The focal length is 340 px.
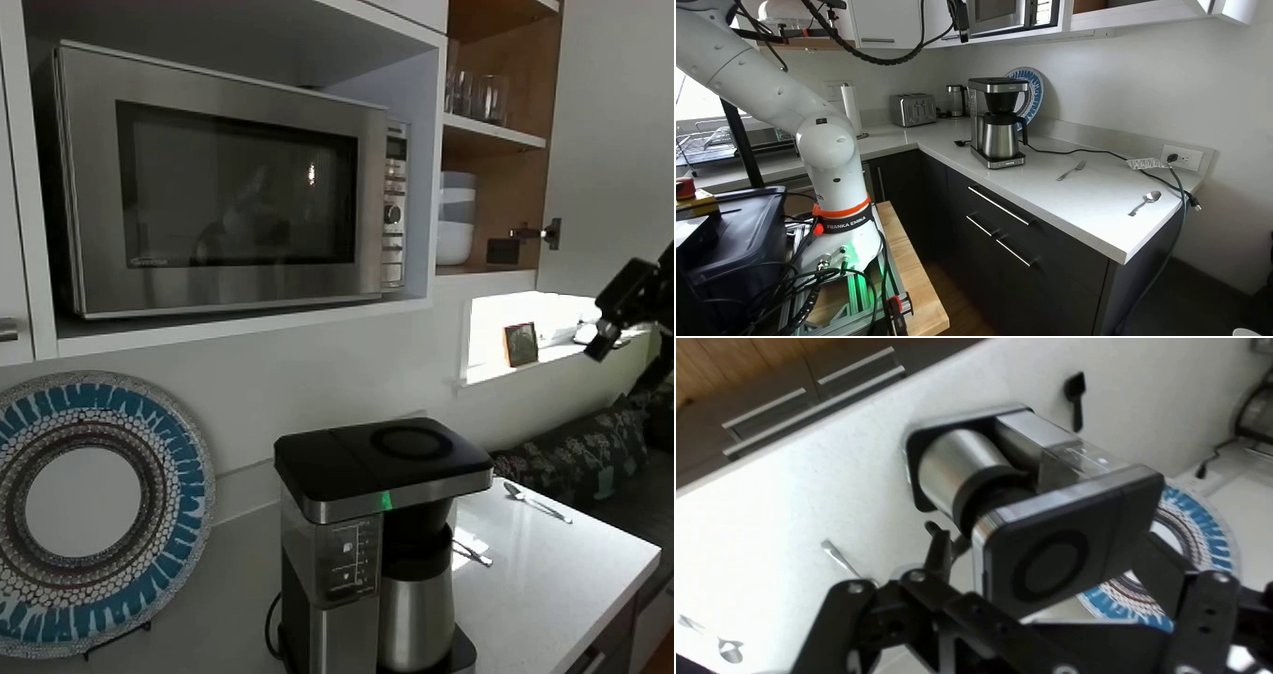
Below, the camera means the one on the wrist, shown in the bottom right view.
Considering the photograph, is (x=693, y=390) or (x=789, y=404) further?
(x=693, y=390)

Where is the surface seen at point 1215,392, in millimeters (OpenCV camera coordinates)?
(641, -309, 923)

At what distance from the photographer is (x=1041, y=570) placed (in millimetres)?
408

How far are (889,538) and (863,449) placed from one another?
0.20 metres

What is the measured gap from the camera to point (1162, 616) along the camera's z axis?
778 mm

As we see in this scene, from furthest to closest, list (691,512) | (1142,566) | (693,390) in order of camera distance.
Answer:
(693,390), (691,512), (1142,566)

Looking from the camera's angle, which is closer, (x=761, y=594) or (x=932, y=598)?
(x=932, y=598)

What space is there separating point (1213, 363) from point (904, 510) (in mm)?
841

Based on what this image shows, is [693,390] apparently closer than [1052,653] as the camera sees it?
No

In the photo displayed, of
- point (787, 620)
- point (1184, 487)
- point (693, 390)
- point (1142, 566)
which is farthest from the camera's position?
point (693, 390)

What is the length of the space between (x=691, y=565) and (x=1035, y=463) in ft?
1.88

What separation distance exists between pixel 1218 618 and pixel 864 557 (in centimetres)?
67.6

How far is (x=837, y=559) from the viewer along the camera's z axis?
663 millimetres

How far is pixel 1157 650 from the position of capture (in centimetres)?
8.6

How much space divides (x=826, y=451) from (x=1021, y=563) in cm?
37.0

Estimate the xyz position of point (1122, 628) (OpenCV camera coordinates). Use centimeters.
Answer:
(4.0, 3.4, 9.5)

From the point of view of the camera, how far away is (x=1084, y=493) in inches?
15.19

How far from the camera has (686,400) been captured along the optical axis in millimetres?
1177

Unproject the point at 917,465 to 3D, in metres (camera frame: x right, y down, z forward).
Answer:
(-0.103, -0.073, 0.596)

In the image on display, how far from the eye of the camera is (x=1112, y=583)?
32.09 inches

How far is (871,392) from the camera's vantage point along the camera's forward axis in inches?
22.48

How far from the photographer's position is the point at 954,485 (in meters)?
0.50

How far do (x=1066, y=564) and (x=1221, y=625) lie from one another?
1.123ft
